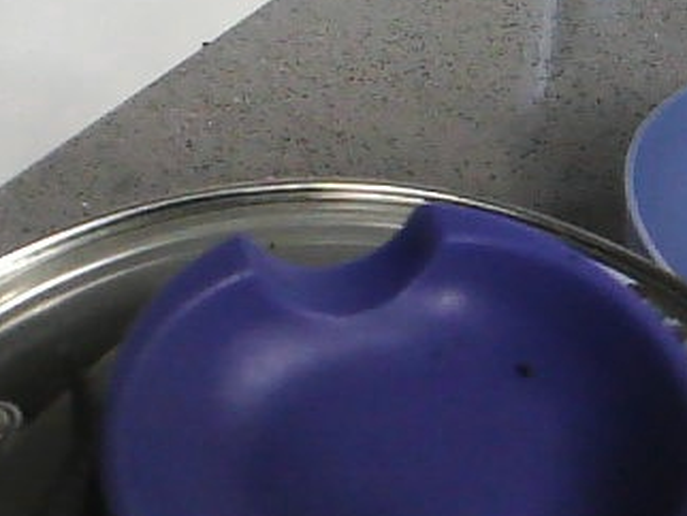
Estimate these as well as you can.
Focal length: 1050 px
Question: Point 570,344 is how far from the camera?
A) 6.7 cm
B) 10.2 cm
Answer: B)

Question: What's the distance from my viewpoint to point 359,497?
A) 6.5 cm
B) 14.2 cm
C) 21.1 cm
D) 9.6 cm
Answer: D)

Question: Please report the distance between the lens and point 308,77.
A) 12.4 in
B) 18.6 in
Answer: B)

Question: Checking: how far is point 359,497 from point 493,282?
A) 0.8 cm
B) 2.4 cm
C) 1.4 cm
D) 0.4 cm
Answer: B)

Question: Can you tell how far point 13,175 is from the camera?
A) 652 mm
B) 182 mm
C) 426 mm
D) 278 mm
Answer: C)

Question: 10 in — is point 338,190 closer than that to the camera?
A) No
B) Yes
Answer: B)

